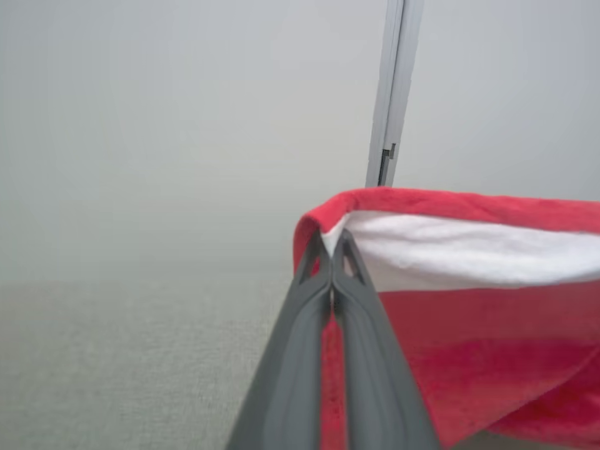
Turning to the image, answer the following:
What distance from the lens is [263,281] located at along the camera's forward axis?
0.404m

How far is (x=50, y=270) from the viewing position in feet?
2.323

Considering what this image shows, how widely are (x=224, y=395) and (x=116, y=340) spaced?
5.12 inches

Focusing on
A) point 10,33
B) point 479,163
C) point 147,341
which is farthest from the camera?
point 479,163

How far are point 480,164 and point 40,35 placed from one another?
0.881 m

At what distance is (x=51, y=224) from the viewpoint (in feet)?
2.185

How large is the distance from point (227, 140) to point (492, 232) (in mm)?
577

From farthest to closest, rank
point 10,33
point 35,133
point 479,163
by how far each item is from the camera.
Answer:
point 479,163, point 35,133, point 10,33

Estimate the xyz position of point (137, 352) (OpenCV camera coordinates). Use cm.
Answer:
(-14.5, 11.5, 29.4)

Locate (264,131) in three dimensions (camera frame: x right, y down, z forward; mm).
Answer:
(-68, -184, 608)

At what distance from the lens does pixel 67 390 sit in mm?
257

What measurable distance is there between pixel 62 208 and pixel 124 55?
0.328 meters

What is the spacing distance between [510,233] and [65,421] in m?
0.309

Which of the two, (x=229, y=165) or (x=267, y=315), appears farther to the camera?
(x=229, y=165)

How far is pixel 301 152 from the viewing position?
2.068 feet

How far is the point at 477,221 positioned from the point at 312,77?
55.0 cm

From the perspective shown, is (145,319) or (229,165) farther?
(229,165)

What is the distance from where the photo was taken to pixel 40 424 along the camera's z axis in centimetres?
23.2

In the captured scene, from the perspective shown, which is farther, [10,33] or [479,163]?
[479,163]

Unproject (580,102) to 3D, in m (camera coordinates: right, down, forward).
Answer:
(0.649, -0.286, 0.609)

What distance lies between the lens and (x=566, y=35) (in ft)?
1.808

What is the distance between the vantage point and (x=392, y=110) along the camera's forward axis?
612 millimetres

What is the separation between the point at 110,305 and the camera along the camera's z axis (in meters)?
0.360
